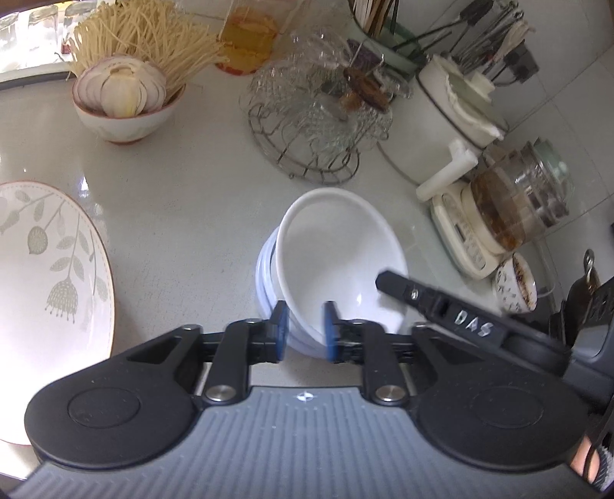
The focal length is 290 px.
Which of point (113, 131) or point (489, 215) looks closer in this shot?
point (113, 131)

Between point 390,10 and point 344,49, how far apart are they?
0.184 meters

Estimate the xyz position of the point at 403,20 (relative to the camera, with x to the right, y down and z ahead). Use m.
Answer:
(0.190, -0.430, 0.415)

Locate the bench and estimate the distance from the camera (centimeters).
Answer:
[184,215], 24.9 centimeters

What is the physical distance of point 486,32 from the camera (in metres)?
0.356

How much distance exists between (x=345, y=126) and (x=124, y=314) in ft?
0.893

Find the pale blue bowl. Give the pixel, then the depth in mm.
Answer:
(265, 276), 191 mm

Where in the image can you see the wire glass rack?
[307,154]

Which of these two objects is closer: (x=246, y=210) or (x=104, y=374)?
(x=104, y=374)

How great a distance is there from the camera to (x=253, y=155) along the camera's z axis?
32.1cm

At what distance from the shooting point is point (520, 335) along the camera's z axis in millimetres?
101

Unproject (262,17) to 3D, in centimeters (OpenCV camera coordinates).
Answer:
(-6.2, -31.6, 31.3)

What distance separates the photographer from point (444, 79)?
12.99 inches

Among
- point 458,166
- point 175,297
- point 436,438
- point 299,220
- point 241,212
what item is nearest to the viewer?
point 436,438

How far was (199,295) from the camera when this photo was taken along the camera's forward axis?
226 millimetres

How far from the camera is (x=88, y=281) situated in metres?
0.154

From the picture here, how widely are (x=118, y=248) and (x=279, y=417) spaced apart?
0.218m

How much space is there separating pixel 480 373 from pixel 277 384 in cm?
19.7

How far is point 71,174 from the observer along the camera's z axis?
202mm

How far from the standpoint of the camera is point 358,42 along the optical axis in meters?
0.325
